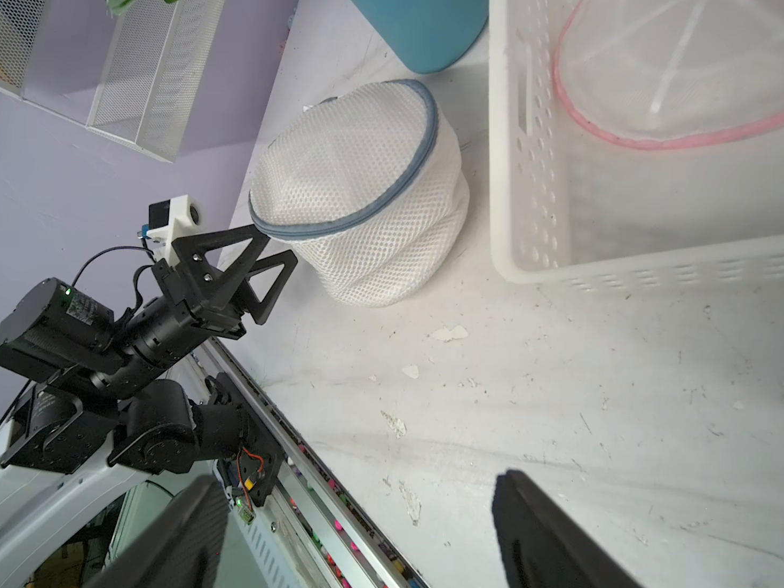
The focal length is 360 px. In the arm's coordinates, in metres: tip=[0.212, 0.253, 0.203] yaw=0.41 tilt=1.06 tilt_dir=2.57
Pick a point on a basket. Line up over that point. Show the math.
Basket: at (604, 217)
Where the gripper would land: (576, 457)
Gap right in the picture: about 0.044 m
Gap up in the picture: about 0.134 m
Picture right, in the arm's axes = (cos(yaw), sin(yaw)) = (cos(0.41), sin(0.41)) = (0.917, 0.399)
Picture up, in the arm's axes = (-sin(yaw), cos(yaw)) = (-0.399, 0.917)
Move = gap right * picture right + gap up * picture up = 0.044 * (0.917, 0.399) + 0.134 * (-0.399, 0.917) = (-0.013, 0.140) m
Goal = tip + move = (0.212, 0.253) + (-0.013, 0.140) = (0.199, 0.393) m
Distance to move = sqrt((-0.013)^2 + 0.140^2) = 0.141 m
Lined up before the move (within 0.02 m)? 0.141 >= 0.02, so no
